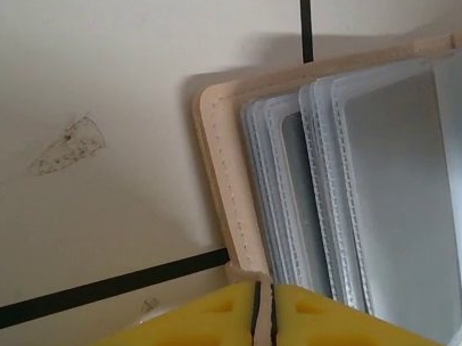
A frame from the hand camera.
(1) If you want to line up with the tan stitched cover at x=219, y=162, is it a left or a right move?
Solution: The answer is left.
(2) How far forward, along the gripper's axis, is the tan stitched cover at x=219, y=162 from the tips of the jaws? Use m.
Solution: 0.022 meters.
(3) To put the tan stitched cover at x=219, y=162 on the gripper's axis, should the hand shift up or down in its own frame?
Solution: You'd move up.
